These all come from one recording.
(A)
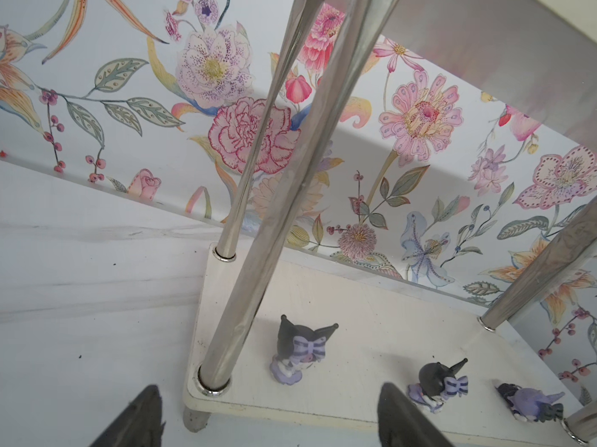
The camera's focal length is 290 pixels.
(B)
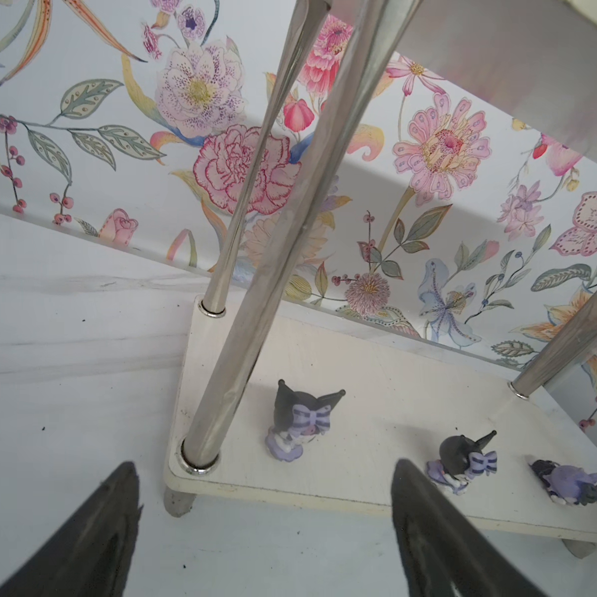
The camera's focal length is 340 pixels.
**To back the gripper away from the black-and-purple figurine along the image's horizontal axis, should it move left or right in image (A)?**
left

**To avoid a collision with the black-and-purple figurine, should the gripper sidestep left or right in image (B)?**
left

